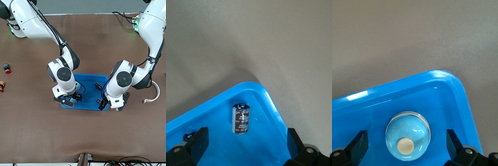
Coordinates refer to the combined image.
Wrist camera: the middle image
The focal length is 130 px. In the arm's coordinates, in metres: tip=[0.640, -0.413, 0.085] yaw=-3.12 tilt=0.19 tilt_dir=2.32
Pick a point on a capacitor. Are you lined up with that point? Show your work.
Capacitor: pixel (240, 118)
Going straight down, the gripper lands at: (245, 114)
Offset right in the image ~ -0.008 m
Offset up in the image ~ -0.007 m
Image right, in the arm's axes = (cos(yaw), sin(yaw)) = (cos(-3.12), sin(-3.12)) = (-1.000, -0.022)
Image up, in the arm's axes = (-sin(yaw), cos(yaw)) = (0.022, -1.000)
Move = offset right * image right + offset up * image up = -0.008 * (-1.000, -0.022) + (-0.007) * (0.022, -1.000) = (0.008, 0.007) m
Goal = tip + move = (0.640, -0.413) + (0.008, 0.007) = (0.648, -0.406) m
Distance to move = sqrt(0.008**2 + 0.007**2) = 0.011 m
Lined up (within 0.02 m)? 0.011 < 0.02, so yes
